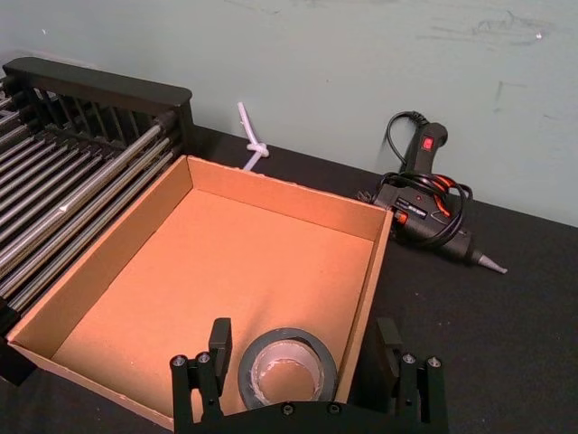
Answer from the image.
Find the distance between point [525, 336] and the camera.
approx. 262 mm
How far is point [525, 336] from point [562, 361]?
approx. 25 mm
Tell me the distance from the camera to point [343, 213].
approx. 313 mm
For this image, determine the depth of point [188, 380].
approx. 147 mm
In this picture, how far from the camera is point [293, 146]?
approx. 423 mm
